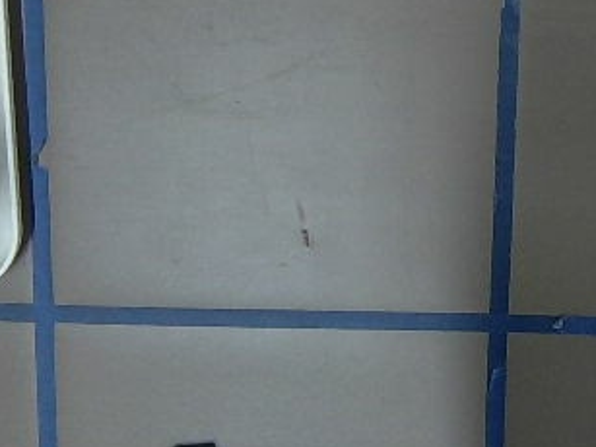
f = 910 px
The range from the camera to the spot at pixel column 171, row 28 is forty-six centimetres.
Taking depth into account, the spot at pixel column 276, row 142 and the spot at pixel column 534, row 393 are nineteen centimetres apart.
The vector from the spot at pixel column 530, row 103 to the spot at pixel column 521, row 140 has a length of two centimetres.
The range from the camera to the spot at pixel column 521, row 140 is forty-six centimetres.
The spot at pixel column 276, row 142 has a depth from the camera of forty-seven centimetres.
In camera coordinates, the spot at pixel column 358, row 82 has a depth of forty-six centimetres.
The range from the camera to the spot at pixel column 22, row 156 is fifty centimetres.
